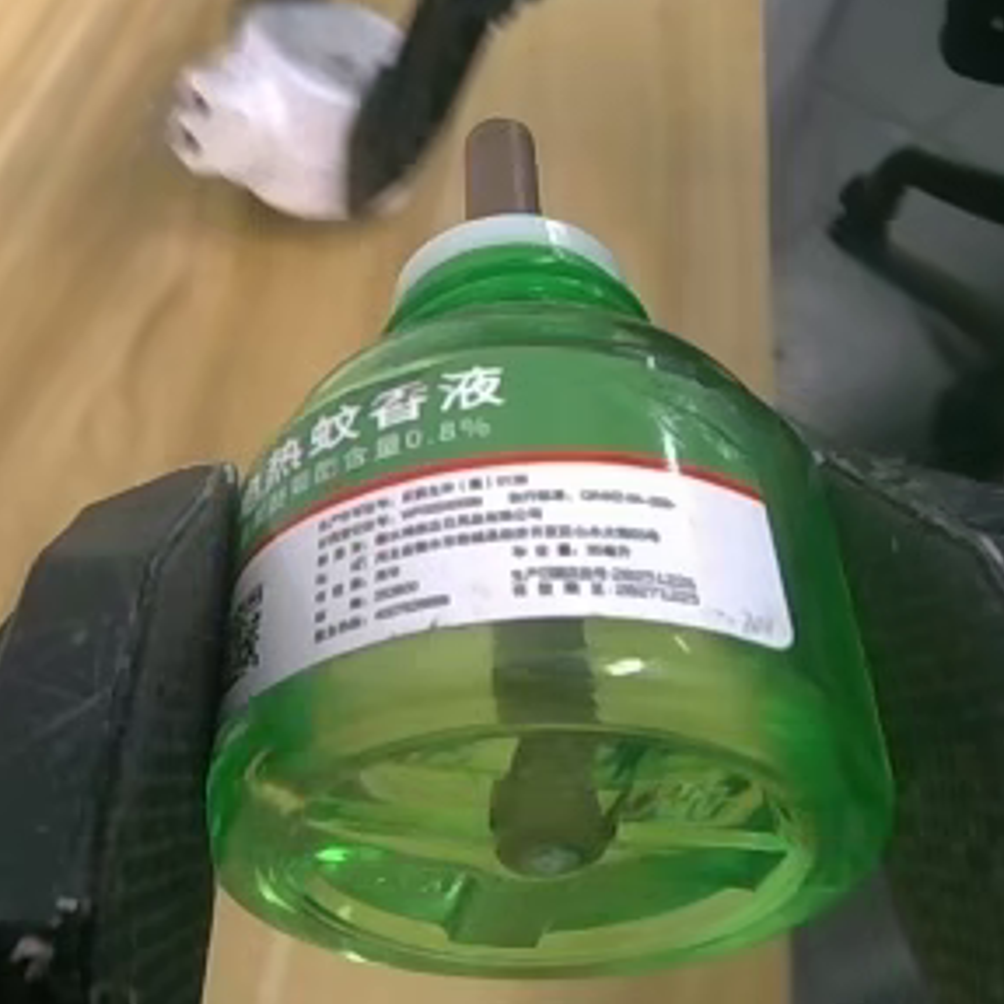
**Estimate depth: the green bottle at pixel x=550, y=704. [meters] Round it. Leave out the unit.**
0.07

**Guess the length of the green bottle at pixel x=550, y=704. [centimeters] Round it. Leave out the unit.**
6

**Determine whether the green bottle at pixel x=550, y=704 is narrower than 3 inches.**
yes

